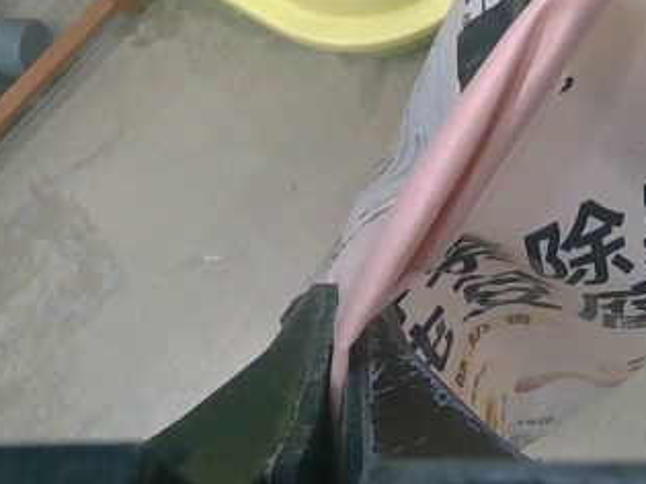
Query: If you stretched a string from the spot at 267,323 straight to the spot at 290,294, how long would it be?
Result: 0.017m
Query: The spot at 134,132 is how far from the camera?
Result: 0.431m
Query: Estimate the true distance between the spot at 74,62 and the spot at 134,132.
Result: 0.058m
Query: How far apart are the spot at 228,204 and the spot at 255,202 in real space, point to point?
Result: 0.014m
